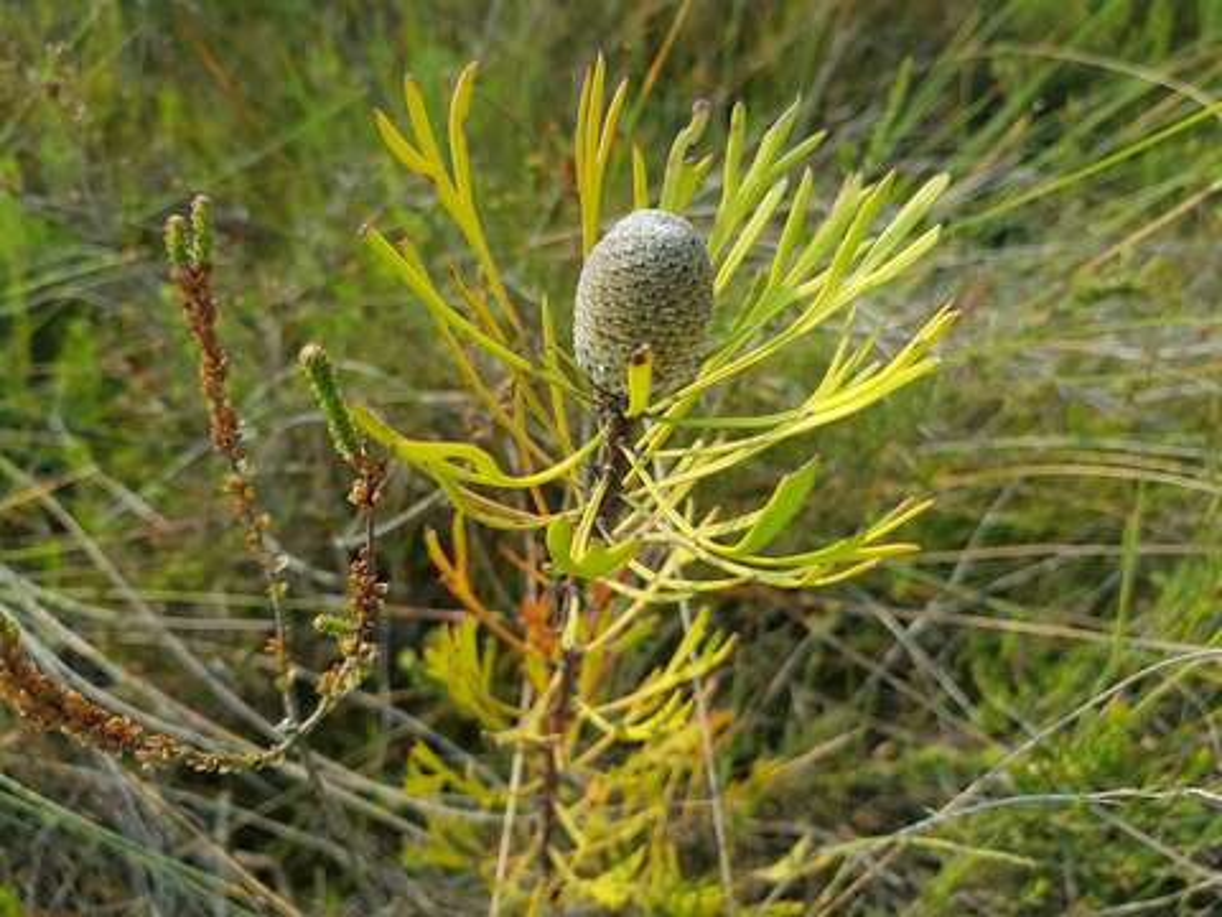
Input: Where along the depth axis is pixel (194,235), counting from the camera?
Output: ~29.3 cm.
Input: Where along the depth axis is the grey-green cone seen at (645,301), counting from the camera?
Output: ~28.2 cm.
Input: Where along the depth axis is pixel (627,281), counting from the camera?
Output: ~28.0 cm.
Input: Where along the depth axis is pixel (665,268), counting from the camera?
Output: ~28.0 cm.
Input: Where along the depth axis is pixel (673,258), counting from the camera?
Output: ~28.0 cm.
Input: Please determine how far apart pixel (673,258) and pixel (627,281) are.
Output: ~0.7 cm.
